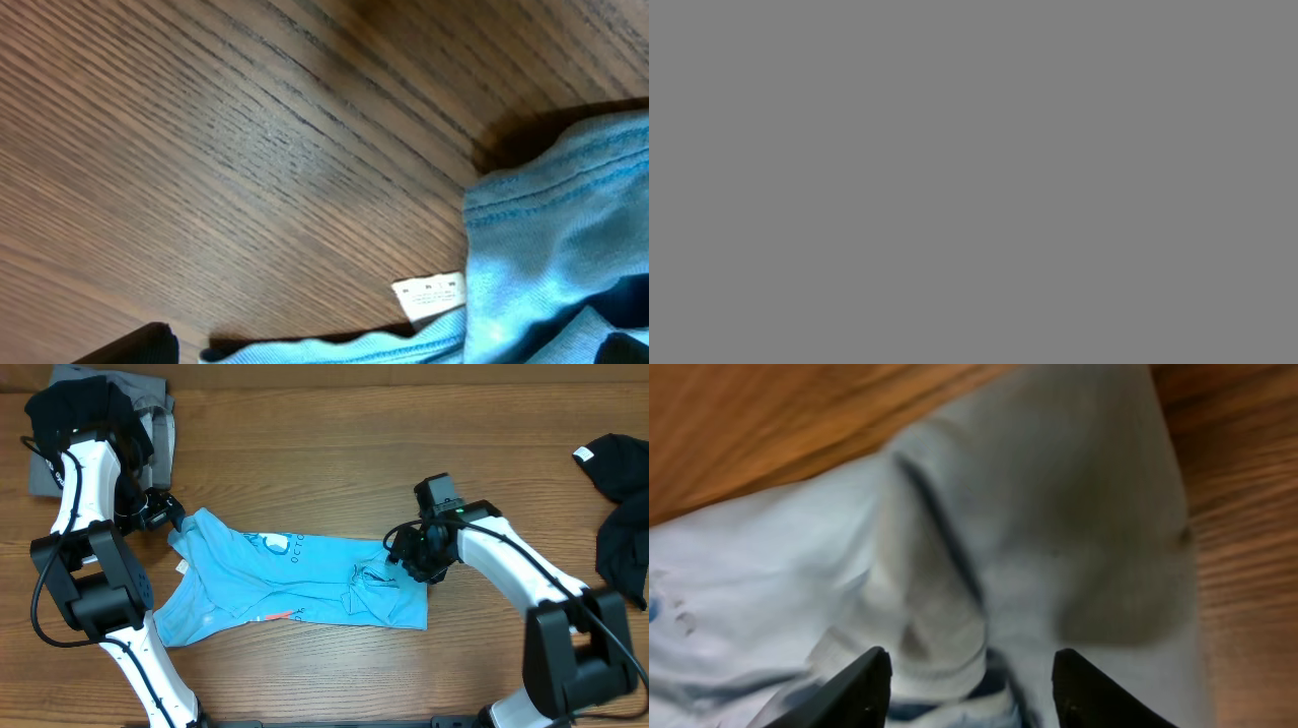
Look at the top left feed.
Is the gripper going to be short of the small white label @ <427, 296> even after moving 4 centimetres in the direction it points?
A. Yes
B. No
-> A
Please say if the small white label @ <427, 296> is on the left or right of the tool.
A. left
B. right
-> B
